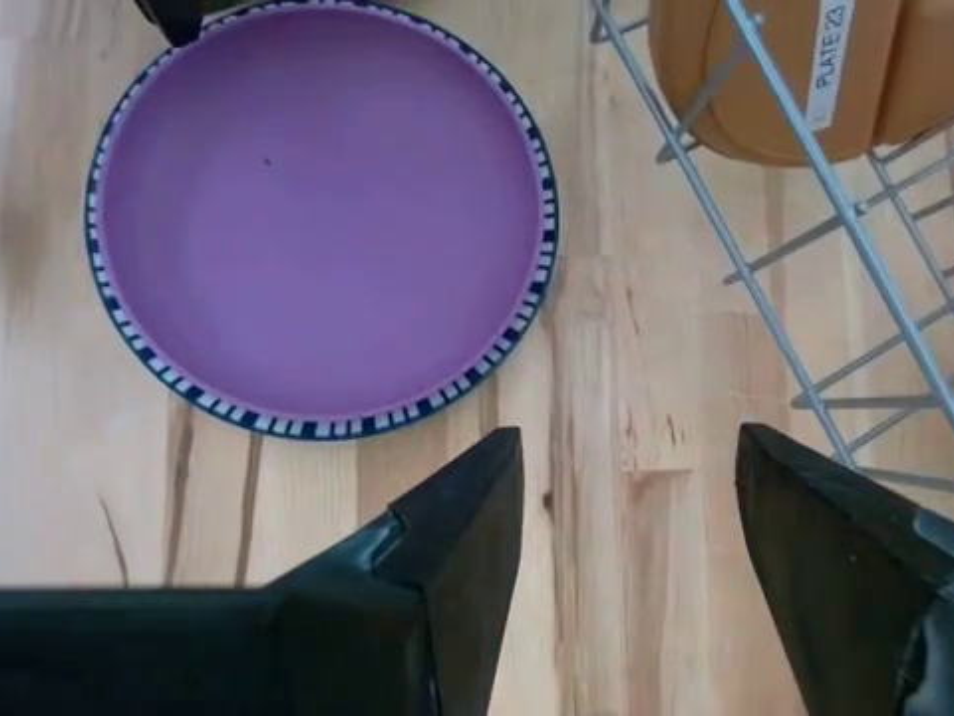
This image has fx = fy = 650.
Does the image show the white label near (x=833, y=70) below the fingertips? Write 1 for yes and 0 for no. 0
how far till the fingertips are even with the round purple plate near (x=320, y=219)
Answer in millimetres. around 224 millimetres
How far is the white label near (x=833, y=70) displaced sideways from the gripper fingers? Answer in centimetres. 9.2 centimetres to the right
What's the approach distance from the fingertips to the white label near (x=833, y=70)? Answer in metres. around 0.174 metres
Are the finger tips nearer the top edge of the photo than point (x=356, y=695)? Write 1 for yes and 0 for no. 1
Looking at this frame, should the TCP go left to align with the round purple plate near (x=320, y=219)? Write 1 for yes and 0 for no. 1
